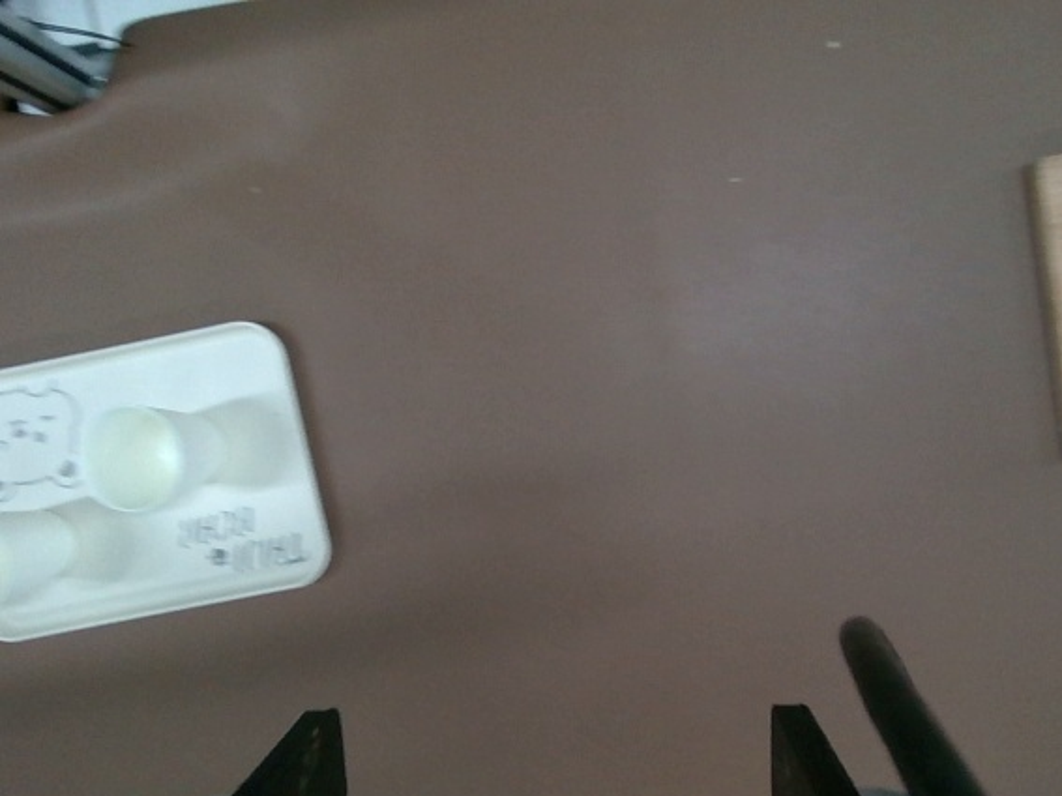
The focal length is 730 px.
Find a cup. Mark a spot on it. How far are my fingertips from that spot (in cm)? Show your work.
Where the fingertips would meet: at (556, 716), depth ~ 16.4 cm
Cup: at (147, 457), depth ~ 52.2 cm
Ahead = object depth - fingertip depth = 52.2 - 16.4 = 35.8 cm
Right of the fingertips ~ -32.1 cm
Down from the fingertips ~ -5.6 cm
Straight-line distance = sqrt(ahead**2 + right**2 + down**2) = sqrt(35.8**2 + (-32.1)**2 + (-5.6)**2) = 48.4 cm
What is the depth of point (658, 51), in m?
0.561
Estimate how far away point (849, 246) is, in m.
0.572
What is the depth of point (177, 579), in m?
0.601
